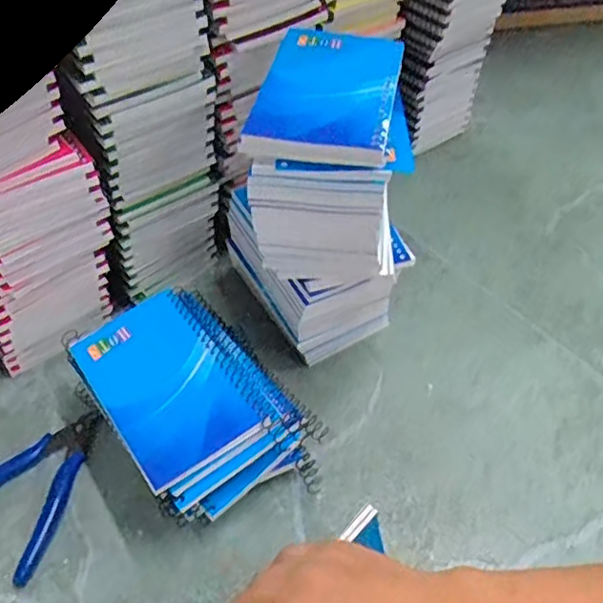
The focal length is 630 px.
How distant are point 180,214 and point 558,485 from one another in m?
0.35

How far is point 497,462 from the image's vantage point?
1.472ft

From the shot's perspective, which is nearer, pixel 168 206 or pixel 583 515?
pixel 583 515

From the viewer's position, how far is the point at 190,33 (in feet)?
1.38

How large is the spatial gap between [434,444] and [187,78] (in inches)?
12.41

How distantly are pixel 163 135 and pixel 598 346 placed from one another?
381mm

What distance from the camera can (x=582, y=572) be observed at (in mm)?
303

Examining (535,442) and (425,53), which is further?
(425,53)

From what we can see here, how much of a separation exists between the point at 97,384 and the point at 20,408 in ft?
0.38

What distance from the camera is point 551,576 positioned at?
0.30 metres

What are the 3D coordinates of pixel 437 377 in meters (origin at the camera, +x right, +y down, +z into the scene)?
(0.108, 0.060, 0.502)

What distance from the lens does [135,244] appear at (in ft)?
1.67

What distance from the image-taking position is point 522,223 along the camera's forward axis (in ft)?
1.97

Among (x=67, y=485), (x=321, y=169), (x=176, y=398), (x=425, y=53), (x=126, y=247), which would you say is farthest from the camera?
(x=425, y=53)

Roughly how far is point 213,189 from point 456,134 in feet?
1.01

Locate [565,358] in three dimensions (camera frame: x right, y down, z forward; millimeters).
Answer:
(212, 46, 509)

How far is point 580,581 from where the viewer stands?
0.30 m

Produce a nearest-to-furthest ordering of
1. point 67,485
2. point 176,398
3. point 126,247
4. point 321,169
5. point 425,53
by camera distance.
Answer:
point 321,169
point 176,398
point 67,485
point 126,247
point 425,53

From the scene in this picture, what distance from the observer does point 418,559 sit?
0.41 meters

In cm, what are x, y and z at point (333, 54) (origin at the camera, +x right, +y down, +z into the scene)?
(2.1, -16.2, 41.7)

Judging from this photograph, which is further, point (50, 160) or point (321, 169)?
point (50, 160)

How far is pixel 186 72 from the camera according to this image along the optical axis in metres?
0.44

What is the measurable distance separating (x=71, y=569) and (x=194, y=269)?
0.27 metres
